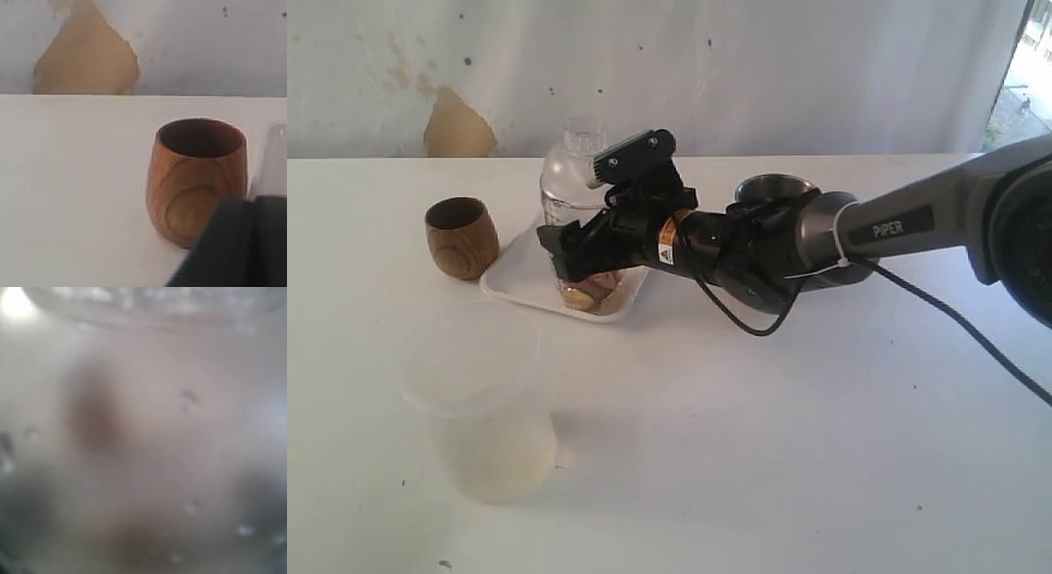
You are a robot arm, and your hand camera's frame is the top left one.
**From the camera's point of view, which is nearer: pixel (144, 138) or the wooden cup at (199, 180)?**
the wooden cup at (199, 180)

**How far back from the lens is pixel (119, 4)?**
about 61.5 cm

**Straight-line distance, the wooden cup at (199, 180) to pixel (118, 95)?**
about 26.7 cm

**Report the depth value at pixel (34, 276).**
about 40.4 cm

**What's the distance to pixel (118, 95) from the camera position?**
about 65.3 cm

